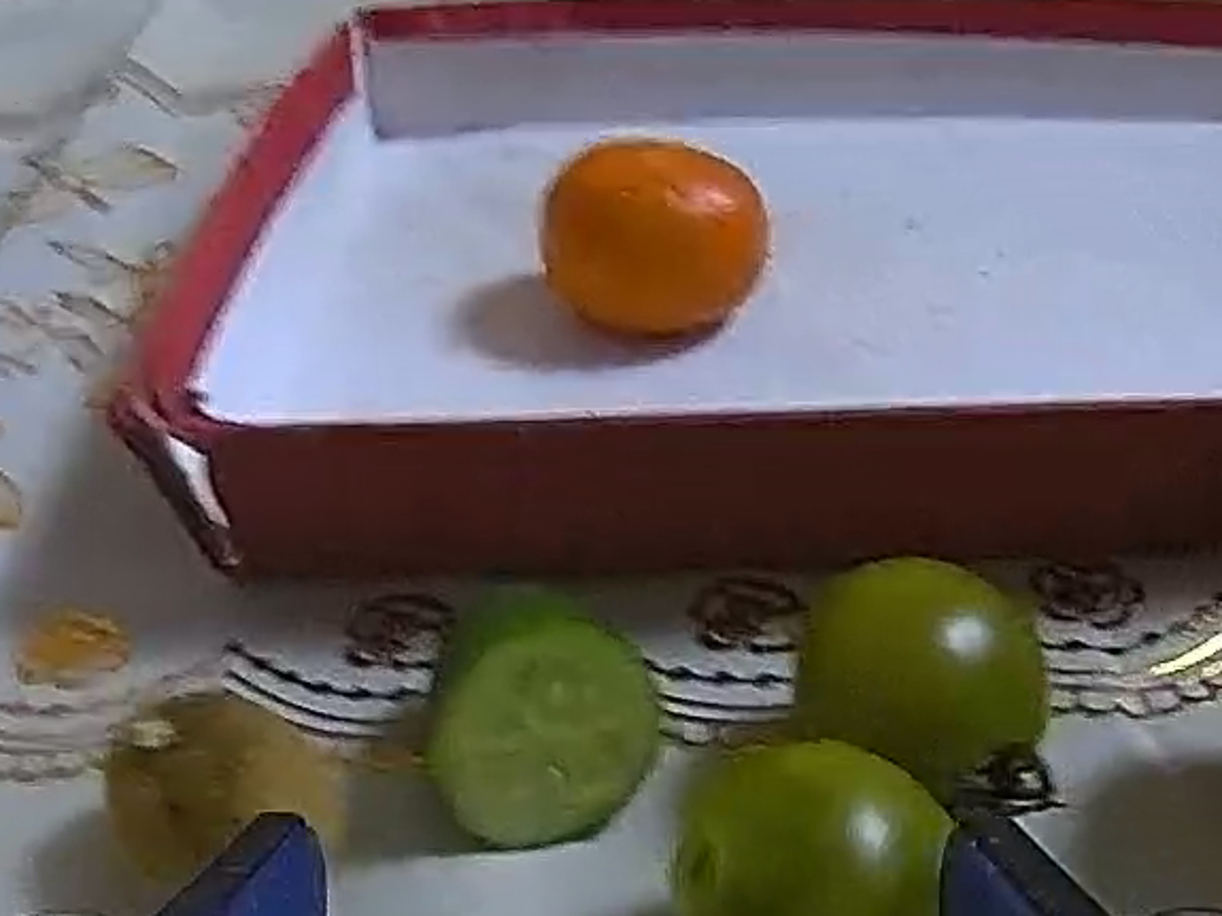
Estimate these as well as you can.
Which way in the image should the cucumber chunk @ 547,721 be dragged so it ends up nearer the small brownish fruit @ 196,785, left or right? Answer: Left.
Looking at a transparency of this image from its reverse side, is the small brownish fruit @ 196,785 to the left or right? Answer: Right.
